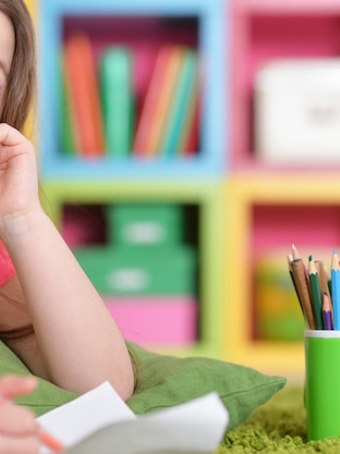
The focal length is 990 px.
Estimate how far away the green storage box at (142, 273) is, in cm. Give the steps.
Edges: (81, 266), (196, 266)
Actual size across the view ≈ 26.0 cm
Size in the image = 196 - 81 = 115 px
Distance from the camera = focal length × actual size / size in the image = 990 × 26.0 / 115 = 223.8 cm
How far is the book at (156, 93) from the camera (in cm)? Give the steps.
Edges: (174, 45), (142, 156)
Actual size across the view ≈ 26.6 cm
Size in the image = √((174 - 142)² + (156 - 45)²) = 116 px
Distance from the camera = focal length × actual size / size in the image = 990 × 26.6 / 116 = 227.0 cm
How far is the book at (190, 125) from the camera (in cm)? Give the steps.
Edges: (199, 85), (190, 154)
Actual size across the view ≈ 16.1 cm
Size in the image = √((199 - 190)² + (154 - 85)²) = 70 px
Distance from the camera = focal length × actual size / size in the image = 990 × 16.1 / 70 = 227.7 cm
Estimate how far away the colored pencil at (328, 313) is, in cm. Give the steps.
Edges: (325, 293), (328, 330)
Actual size across the view ≈ 3.3 cm
Size in the image = √((328 - 325)² + (330 - 293)²) = 37 px
Distance from the camera = focal length × actual size / size in the image = 990 × 3.3 / 37 = 88.3 cm
